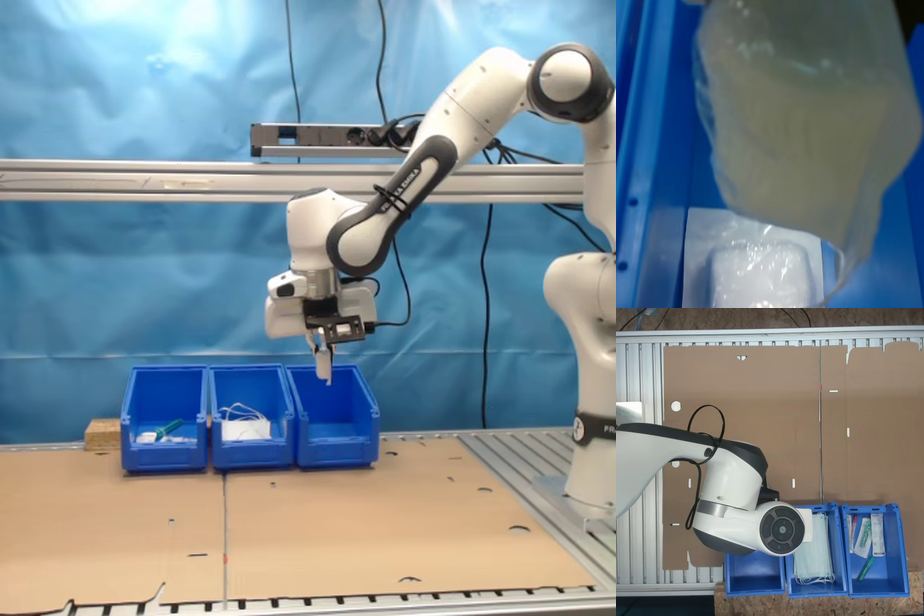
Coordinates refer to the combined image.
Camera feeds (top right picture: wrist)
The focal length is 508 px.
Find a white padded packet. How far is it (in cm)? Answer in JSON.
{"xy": [759, 295], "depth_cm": 25.0}
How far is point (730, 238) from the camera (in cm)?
29.3
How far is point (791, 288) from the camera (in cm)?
25.5
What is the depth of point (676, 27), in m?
0.225
